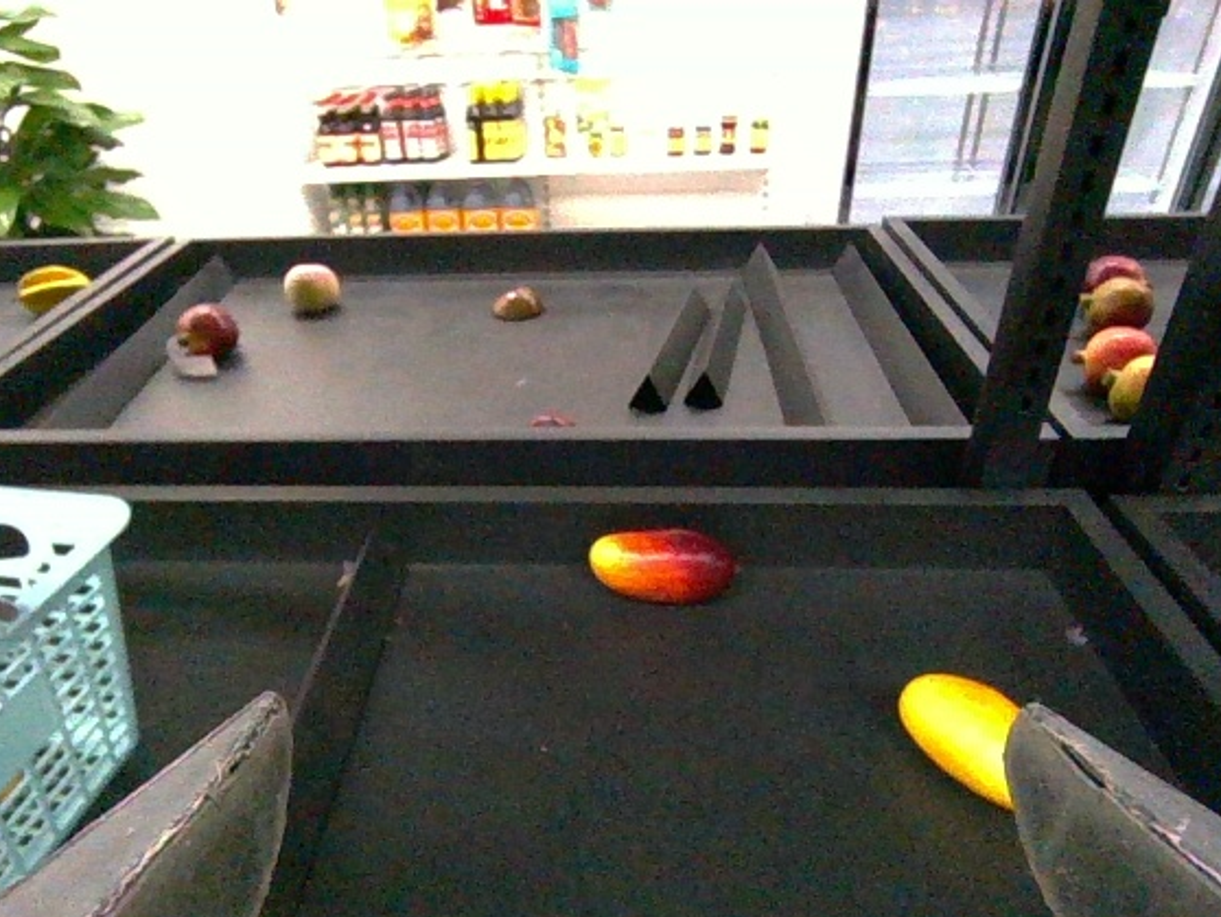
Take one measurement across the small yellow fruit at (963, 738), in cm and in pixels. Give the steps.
Real size ≈ 6.6 cm
Edge pixels: (945, 771), (991, 688)
Size in pixels = √((991 − 945)² + (771 − 688)²) = 95 px
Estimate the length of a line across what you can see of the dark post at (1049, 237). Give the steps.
Real size ≈ 5.2 cm
Edge pixels: (1023, 230), (1093, 249)
Size in pixels = √((1093 − 1023)² + (249 − 230)²) = 73 px
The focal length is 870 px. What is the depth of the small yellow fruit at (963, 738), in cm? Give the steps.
Distance = focal length × real size ÷ size in pixels = 870 × 6.6 ÷ 95 = 60.4 cm
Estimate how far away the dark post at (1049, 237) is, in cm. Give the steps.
Distance = focal length × real size ÷ size in pixels = 870 × 5.2 ÷ 73 = 62.0 cm
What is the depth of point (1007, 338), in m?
0.72
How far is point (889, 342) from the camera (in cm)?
116.2
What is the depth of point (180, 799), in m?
0.08
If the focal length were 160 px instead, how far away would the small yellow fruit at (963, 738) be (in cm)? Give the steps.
Distance = focal length × real size ÷ size in pixels = 160 × 6.6 ÷ 95 = 11.1 cm
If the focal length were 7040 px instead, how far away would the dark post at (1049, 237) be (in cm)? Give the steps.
Distance = focal length × real size ÷ size in pixels = 7040 × 5.2 ÷ 73 = 501.5 cm
